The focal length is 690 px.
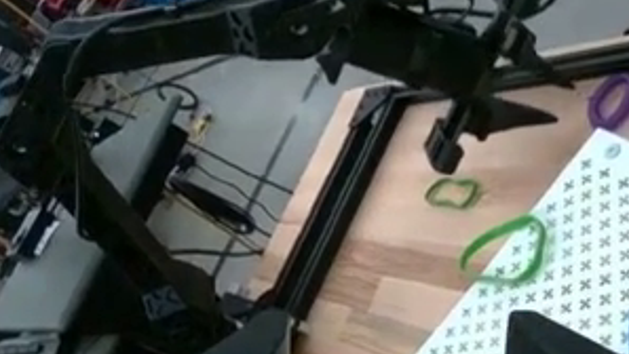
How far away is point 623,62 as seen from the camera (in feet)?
1.988

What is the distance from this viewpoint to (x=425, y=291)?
2.198 ft

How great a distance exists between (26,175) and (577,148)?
486 millimetres

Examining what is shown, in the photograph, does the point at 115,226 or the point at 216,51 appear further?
the point at 115,226

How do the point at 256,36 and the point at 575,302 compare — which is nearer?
the point at 575,302

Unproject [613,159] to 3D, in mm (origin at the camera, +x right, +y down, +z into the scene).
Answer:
(170, -10, 389)

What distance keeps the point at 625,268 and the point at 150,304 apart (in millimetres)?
513

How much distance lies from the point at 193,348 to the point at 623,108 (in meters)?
0.497

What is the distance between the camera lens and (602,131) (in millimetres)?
408

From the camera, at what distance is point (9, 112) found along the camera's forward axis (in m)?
0.581

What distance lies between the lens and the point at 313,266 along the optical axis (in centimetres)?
84.7

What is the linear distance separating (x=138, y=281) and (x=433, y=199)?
0.322 m

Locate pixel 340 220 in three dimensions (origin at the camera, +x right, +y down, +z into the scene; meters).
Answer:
(0.033, 0.054, 0.853)

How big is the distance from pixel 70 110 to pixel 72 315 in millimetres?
602

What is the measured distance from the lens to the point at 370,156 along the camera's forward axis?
87.6 centimetres

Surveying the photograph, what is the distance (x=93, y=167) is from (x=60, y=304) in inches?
24.53

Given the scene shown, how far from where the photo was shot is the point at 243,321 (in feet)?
2.709

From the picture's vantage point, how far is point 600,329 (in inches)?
13.15

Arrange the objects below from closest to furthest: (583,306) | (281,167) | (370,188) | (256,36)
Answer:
(583,306) → (256,36) → (370,188) → (281,167)

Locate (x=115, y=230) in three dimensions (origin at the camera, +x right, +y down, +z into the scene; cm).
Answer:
(-19.2, 5.3, 67.2)

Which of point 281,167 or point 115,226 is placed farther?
point 281,167

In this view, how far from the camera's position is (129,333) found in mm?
1128

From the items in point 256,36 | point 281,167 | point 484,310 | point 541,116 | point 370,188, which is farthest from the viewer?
point 281,167
